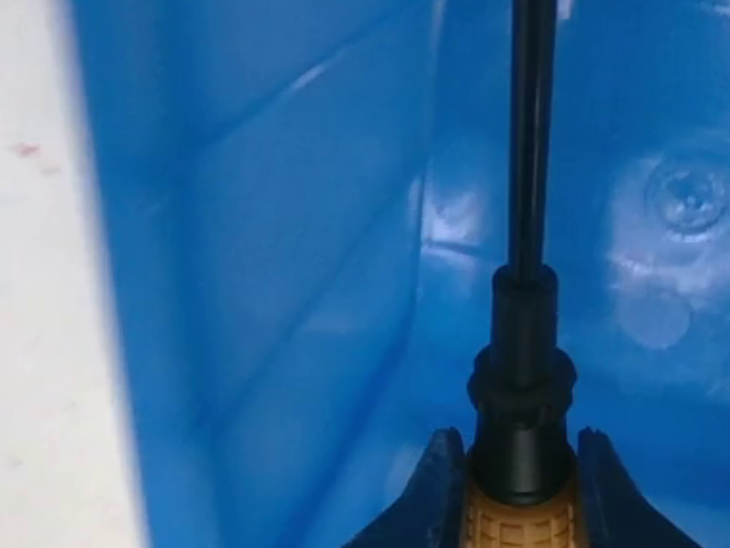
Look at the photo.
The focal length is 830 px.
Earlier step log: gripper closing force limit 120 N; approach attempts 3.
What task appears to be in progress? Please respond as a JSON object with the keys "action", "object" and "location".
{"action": "holding or moving with a gripper", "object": "black rod-like item", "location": "over a blue plastic container"}

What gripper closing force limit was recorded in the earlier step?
120 N

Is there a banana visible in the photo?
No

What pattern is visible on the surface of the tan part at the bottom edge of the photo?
A raised grid pattern

Could you estimate how far the thin black shaft at 536,74 is from the camera?
10 cm

Estimate depth: the spot at 294,75.
12 cm

